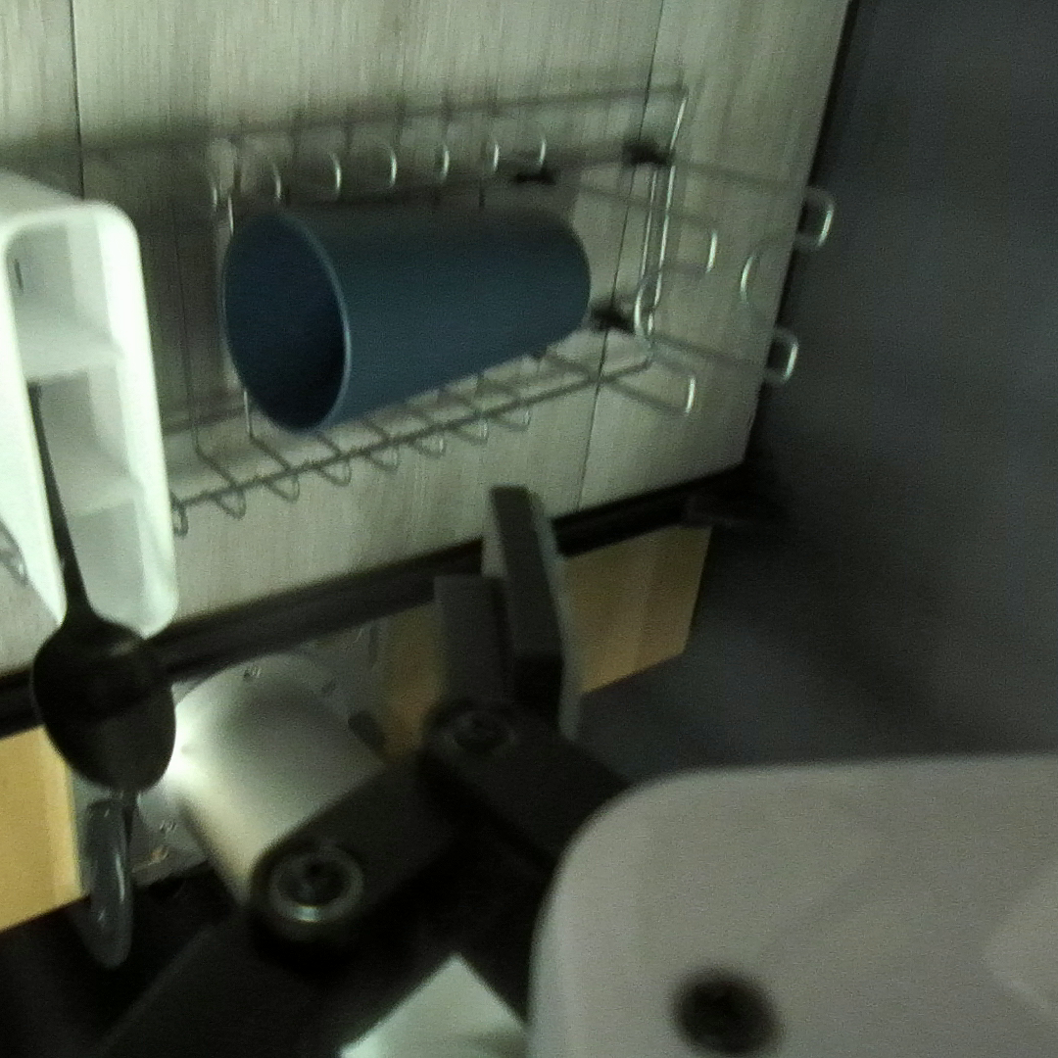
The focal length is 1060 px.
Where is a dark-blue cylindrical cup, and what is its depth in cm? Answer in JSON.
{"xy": [404, 310], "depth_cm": 40.2}
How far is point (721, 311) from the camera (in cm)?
66.1
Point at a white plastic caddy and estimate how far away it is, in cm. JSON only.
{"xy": [142, 410], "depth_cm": 35.3}
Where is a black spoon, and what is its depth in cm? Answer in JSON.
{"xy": [105, 697], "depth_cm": 32.0}
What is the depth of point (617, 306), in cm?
60.2
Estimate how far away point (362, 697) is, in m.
0.54
